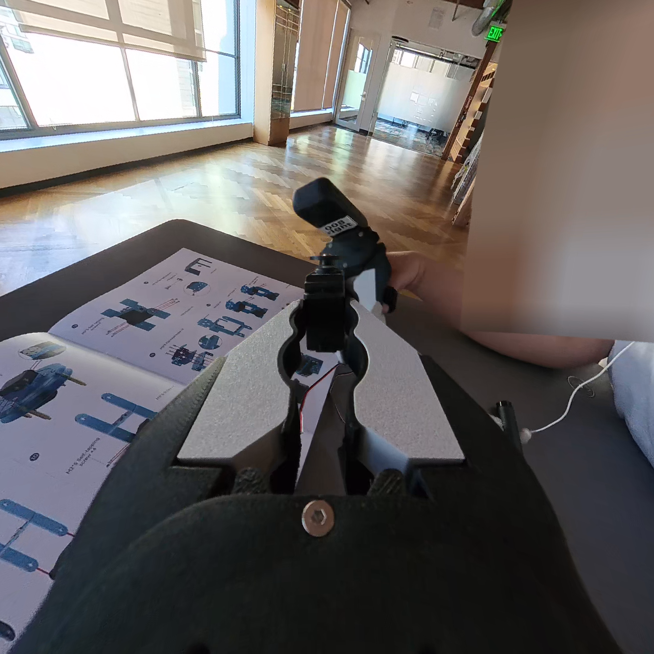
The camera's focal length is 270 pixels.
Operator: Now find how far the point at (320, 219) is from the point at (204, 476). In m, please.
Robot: ~0.28 m.
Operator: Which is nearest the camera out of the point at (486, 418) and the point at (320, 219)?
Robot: The point at (486, 418).
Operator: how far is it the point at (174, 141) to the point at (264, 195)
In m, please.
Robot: ~1.52 m.
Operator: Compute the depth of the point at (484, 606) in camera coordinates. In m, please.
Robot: ~0.04 m.
